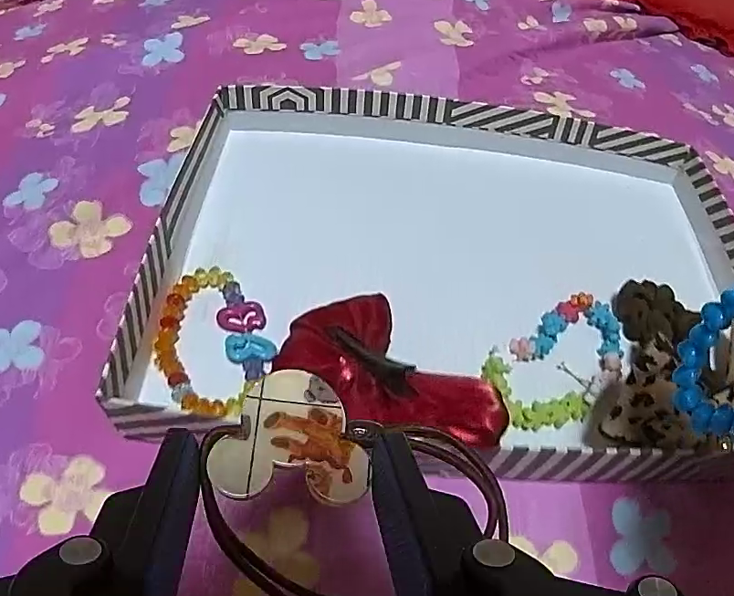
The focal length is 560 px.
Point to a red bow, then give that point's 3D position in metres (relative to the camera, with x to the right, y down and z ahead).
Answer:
(382,366), at (0.006, 0.025, 0.208)

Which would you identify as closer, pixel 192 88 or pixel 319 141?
pixel 319 141

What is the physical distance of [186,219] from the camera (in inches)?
11.30

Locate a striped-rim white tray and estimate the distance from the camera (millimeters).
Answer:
[162,228], 254 millimeters

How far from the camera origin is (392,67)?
41.0cm

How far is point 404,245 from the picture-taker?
0.996 feet

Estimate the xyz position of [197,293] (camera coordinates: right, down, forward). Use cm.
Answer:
(-8.4, -0.3, 27.0)

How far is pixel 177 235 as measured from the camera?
27.4cm

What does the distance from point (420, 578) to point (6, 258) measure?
0.960ft

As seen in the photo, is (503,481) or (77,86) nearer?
(503,481)

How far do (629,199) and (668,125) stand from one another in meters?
0.15

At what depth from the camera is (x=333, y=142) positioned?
0.35 m

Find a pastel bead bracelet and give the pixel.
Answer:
(547,357)

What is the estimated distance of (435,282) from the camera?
29.0cm

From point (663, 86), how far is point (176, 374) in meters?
0.52

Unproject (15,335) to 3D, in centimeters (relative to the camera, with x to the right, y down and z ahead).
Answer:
(-17.9, 1.9, 24.9)

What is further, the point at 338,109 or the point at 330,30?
the point at 330,30

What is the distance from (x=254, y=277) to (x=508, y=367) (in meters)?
0.13

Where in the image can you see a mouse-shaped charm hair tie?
[290,438]

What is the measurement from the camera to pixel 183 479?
3.90 inches

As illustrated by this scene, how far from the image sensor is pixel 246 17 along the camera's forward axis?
488mm

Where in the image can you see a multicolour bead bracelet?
(191, 347)
